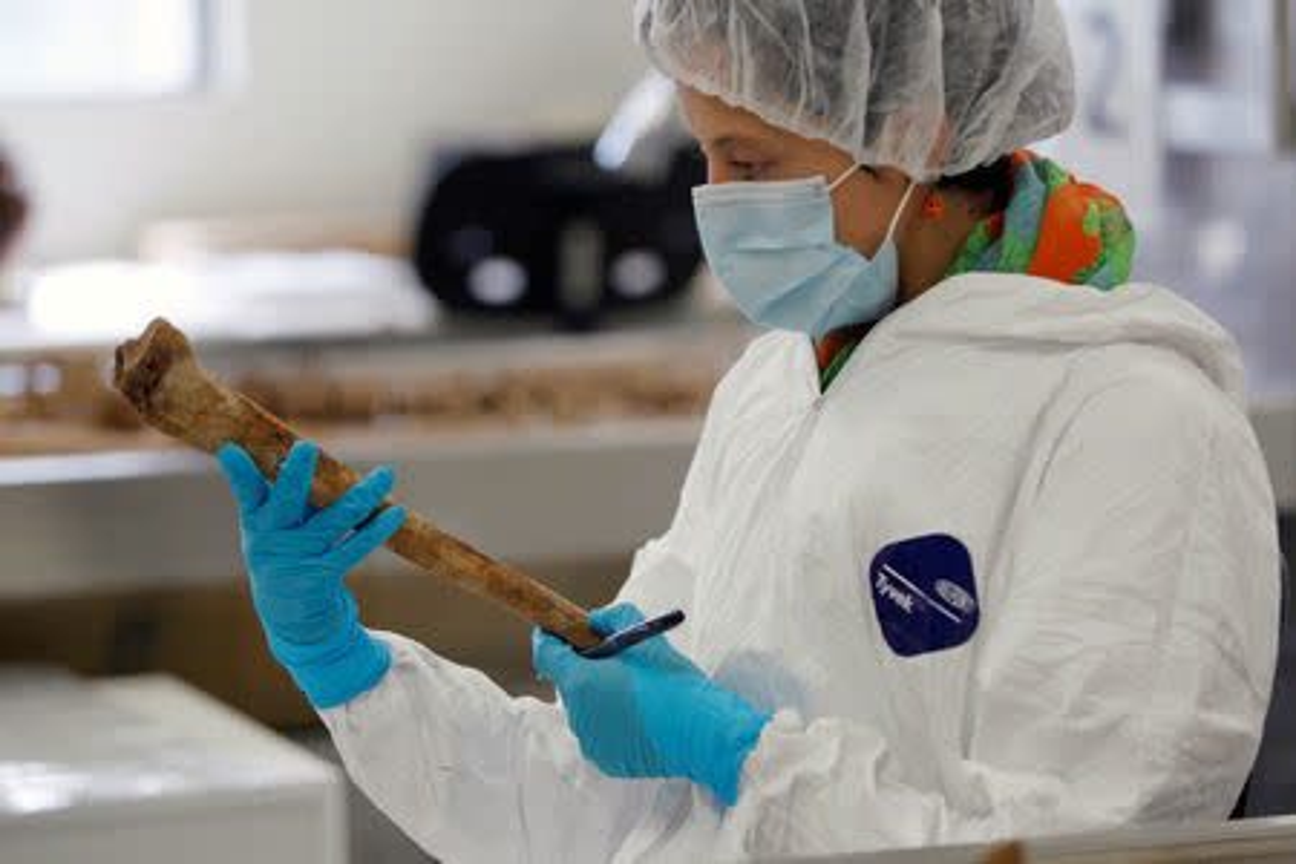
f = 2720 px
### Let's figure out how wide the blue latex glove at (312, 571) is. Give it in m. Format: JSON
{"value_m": 0.10}

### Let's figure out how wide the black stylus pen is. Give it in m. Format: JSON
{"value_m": 0.01}

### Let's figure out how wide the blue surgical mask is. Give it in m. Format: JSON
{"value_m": 0.16}

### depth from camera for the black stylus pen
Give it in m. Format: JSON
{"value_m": 1.84}

